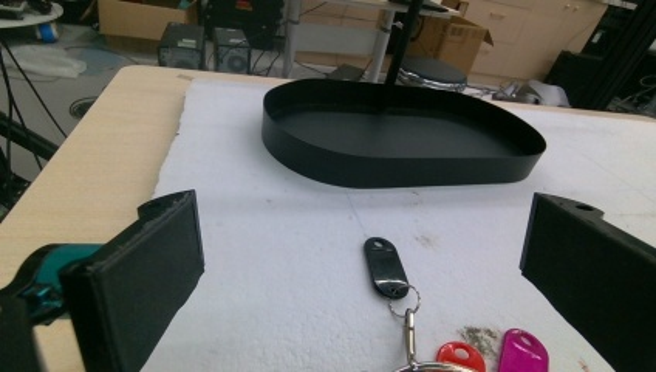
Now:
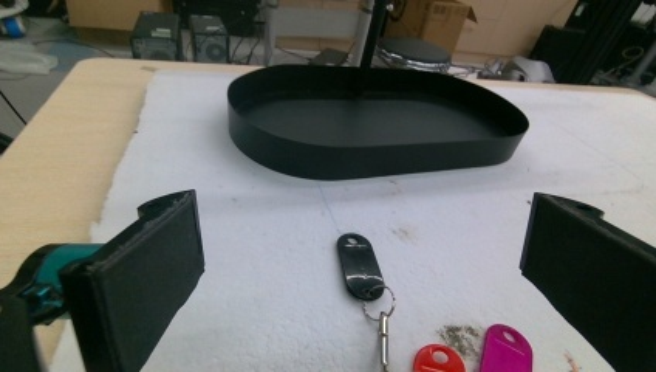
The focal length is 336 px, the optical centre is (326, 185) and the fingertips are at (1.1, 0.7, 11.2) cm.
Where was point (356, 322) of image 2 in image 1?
[383, 318]
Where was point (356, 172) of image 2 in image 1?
[381, 182]
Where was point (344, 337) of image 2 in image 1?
[371, 329]
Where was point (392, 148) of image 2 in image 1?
[416, 160]
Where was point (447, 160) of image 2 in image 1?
[467, 175]
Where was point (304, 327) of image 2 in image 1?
[335, 319]
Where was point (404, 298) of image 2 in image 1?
[427, 299]
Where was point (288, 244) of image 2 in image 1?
[319, 243]
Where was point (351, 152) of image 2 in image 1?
[378, 163]
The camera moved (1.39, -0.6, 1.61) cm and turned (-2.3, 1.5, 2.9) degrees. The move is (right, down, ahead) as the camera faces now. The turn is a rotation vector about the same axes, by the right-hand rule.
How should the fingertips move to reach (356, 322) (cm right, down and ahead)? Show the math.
In image 1: (383, 318)
Lens distortion: small
Without the rotation = (383, 318) rotated by (2.3, -1.5, -2.9) degrees = (379, 299)
Parallax in x = 379 - 356 = 23 px
Pixels from centre = 379 - 326 = 53 px
Depth = (focal length * move right - pixels from centre * move ahead) / parallax = (336 * 1.39 - 53 * 1.61) / 23 = (467.04 - 85.33) / 23 = 381.71 / 23 = 16.6 cm
Right of the camera = (x - centre x) * depth / focal length = (356 - 326) * 16.6 / 336 = 1.5 cm
Down from the camera = (y - centre y) * depth / focal length = (322 - 185) * 16.6 / 336 = 6.8 cm
Offset = (right, down, depth) - fingertips = (1.5, 6.8, 16.6) - (1.1, 0.7, 11.2) = (0.4, 6.1, 5.4) cm
If I closed now, would that point be between the fingertips? no
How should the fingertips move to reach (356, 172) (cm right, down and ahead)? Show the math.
In image 1: (381, 182)
Lens distortion: small
Without the rotation = (381, 182) rotated by (2.3, -1.5, -2.9) degrees = (372, 166)
Parallax in x = 372 - 356 = 16 px
Pixels from centre = 372 - 326 = 46 px
Depth = (focal length * move right - pixels from centre * move ahead) / parallax = (336 * 1.39 - 46 * 1.61) / 16 = (467.04 - 74.06) / 16 = 392.98 / 16 = 24.6 cm
Right of the camera = (x - centre x) * depth / focal length = (356 - 326) * 24.6 / 336 = 2.2 cm
Down from the camera = (y - centre y) * depth / focal length = (172 - 185) * 24.6 / 336 = -1.0 cm
Offset = (right, down, depth) - fingertips = (2.2, -1.0, 24.6) - (1.1, 0.7, 11.2) = (1.1, -1.7, 13.4) cm
If I closed now, would that point be between the fingertips? no
